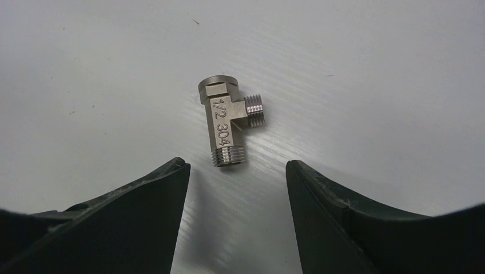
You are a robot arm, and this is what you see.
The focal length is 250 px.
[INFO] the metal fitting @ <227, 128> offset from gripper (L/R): 5 mm left
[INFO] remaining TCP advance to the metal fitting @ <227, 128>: 15 mm
